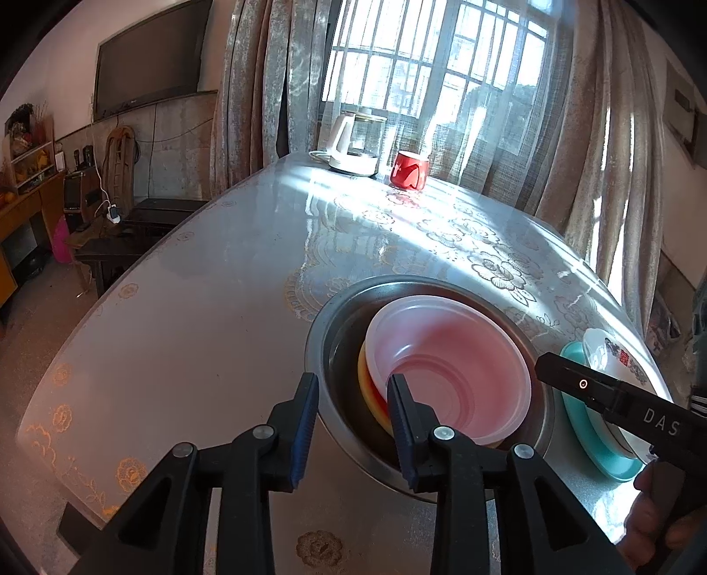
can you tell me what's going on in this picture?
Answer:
black grippers, one of them held by a hand, are over a shiny floral-patterned table with a metal basin holding a pink bowl, more dishes to the right, and a kettle and red mug near a curtained window.
How far does the camera sit from the counter at pixel <199, 319>?
Answer:
21.5 cm
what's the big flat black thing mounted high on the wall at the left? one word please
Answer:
tv
Identify the one closer to the camera: the steel basin at pixel <322, 354> or the spot at pixel <459, 443>.
Answer:
the spot at pixel <459, 443>
